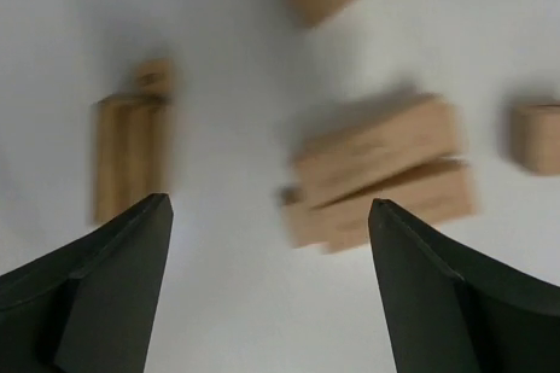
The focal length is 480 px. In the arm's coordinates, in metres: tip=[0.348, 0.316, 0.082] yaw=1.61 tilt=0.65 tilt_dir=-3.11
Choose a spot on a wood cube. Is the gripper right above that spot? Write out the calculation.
Wood cube: at (554, 135)
Going straight down, the gripper lands at: (266, 140)
Gap right in the picture ≈ 0.133 m
Gap up in the picture ≈ 0.008 m
Picture right, in the arm's axes = (cos(yaw), sin(yaw)) = (cos(1.61), sin(1.61)) = (-0.039, 0.999)
Picture up, in the arm's axes = (-sin(yaw), cos(yaw)) = (-0.999, -0.039)
Move = gap right × picture right + gap up × picture up = 0.133 × (-0.039, 0.999) + 0.008 × (-0.999, -0.039) = (-0.013, 0.133) m
Target = tip + move = (0.348, 0.316) + (-0.013, 0.133) = (0.335, 0.449) m
Distance to move = √((-0.013)² + 0.133²) = 0.134 m
Lined up (within 0.02 m)? 0.134 ≥ 0.02, so no
